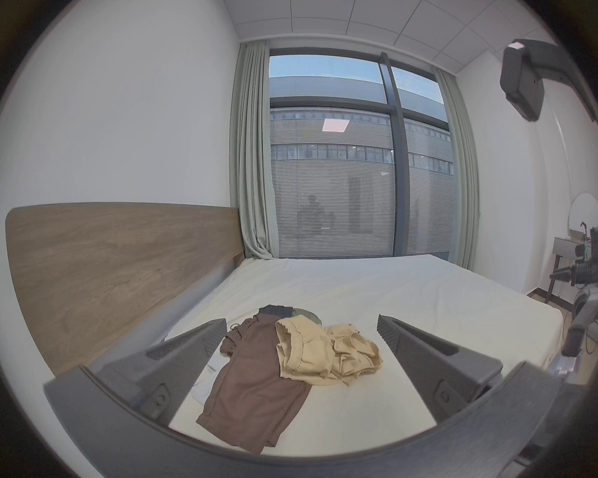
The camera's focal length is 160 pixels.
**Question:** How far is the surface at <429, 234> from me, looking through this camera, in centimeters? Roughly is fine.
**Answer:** I'd say 151 centimeters.

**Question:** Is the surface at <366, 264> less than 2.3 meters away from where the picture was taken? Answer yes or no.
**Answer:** yes

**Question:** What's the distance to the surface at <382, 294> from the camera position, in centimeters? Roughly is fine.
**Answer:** Looks like 78 centimeters.

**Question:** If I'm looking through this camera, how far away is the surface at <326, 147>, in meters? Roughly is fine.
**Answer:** Roughly 1.48 meters.

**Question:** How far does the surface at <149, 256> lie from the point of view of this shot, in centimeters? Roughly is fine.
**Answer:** It's about 46 centimeters away.

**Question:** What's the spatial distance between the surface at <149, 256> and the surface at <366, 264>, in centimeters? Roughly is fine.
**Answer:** About 141 centimeters.

